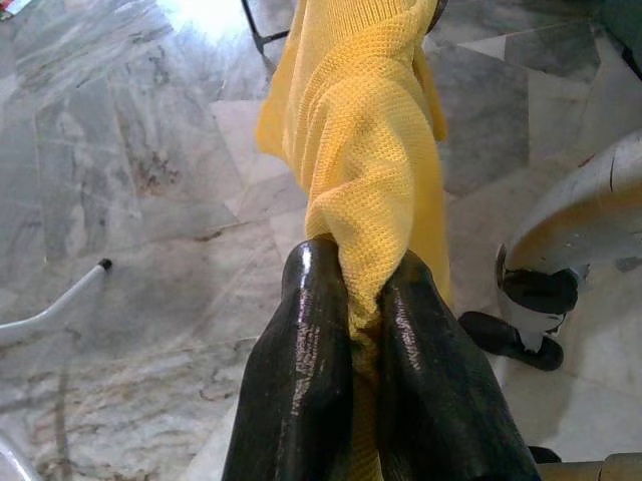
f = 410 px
Q: The spot at pixel <212, 45> closer than 3 metres to the lens? Answer yes or no.
A: Yes.
Q: From the viewpoint of this shot, is the spot at pixel <424, 142> under 0.06 metres away? Answer yes or no.
A: No.
Q: Hey, which is nearer the camera, the spot at pixel <171, 426> or the spot at pixel <534, 300>?
A: The spot at pixel <534, 300>.
Q: Estimate the distance from the camera to the spot at pixel <251, 281>.
A: Approx. 0.956 metres.
Q: Need the farther of the spot at pixel <556, 275> and the spot at pixel <397, 22> from the camera.
A: The spot at pixel <556, 275>.
Q: What's the distance between the spot at pixel <534, 300> and the spot at pixel <397, 22>?
A: Approx. 0.443 metres.
